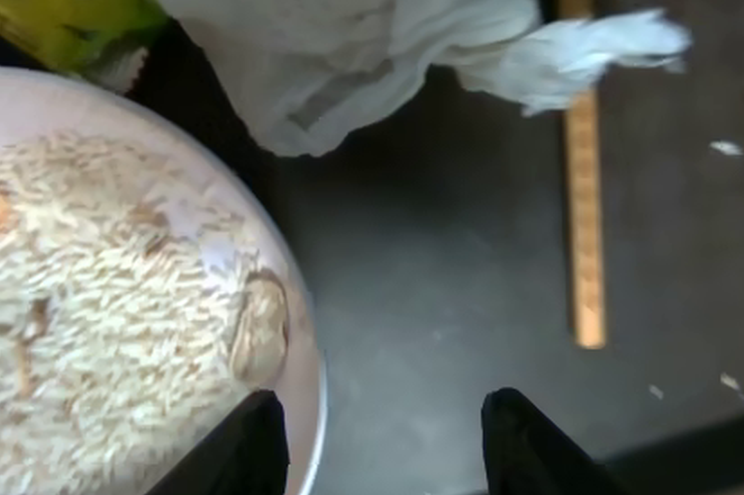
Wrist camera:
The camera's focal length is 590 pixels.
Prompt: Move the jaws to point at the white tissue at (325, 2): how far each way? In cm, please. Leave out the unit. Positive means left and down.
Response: 1.1, -5.8

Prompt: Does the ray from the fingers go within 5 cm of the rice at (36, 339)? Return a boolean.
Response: false

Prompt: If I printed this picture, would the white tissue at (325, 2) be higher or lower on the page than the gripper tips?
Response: higher

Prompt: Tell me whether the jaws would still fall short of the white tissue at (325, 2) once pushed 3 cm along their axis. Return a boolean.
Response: true

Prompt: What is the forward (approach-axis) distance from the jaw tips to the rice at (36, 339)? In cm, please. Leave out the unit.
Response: 4.1

